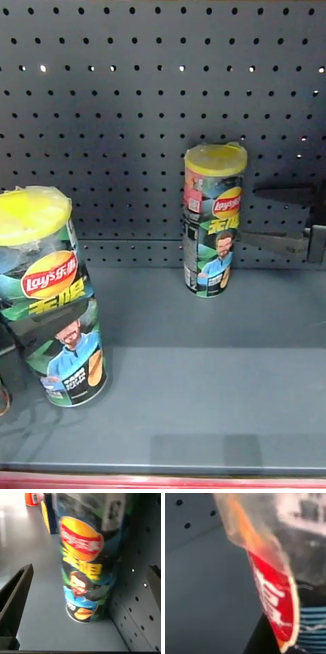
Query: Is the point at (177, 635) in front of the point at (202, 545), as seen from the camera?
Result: Yes.
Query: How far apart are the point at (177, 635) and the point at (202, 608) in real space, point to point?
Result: 0.026m.
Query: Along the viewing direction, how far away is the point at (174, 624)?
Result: 0.253m.
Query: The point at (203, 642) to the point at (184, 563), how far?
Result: 0.068m.
